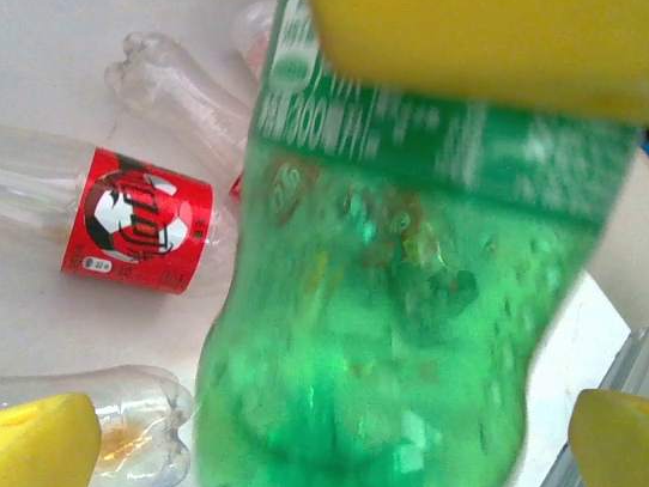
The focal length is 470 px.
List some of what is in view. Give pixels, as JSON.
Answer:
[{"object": "green bottle", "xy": [396, 315]}]

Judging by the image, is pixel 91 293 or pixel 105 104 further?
pixel 105 104

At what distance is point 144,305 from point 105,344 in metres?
0.032

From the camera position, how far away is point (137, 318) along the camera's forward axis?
278 mm

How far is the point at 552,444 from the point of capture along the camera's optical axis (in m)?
0.412

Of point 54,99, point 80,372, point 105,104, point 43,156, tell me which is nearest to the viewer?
point 43,156

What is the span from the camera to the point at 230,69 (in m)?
0.439

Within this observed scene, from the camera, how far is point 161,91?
1.056 feet

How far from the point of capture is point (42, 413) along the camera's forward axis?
3.21 inches

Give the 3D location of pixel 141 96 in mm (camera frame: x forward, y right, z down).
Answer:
(330, -129, -104)

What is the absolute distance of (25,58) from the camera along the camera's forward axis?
32.6 cm

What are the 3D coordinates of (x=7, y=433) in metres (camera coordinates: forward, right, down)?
(0.074, -0.050, 0.030)

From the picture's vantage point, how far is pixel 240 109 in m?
0.336

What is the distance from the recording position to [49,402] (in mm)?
85

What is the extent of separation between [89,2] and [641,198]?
2.230 ft

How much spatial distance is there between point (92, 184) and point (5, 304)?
8.3 cm

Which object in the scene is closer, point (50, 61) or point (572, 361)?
point (50, 61)

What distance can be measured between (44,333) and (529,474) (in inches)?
14.57
